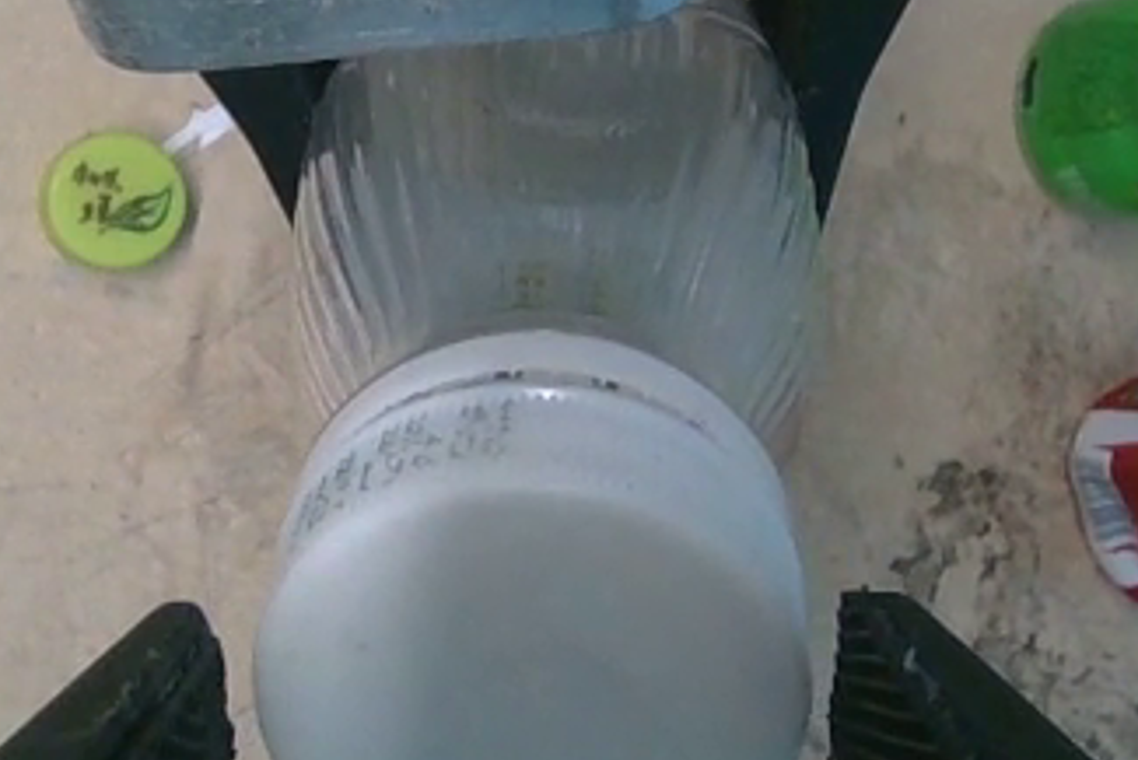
Verify: width of the yellow-green cap at <117, 204> > 6cm? No
Next, the distance between the white cap at <530, 667> and the yellow-green cap at <117, 204>. 21.5cm
The yellow-green cap at <117, 204> or the white cap at <530, 667>, farther from camera? The yellow-green cap
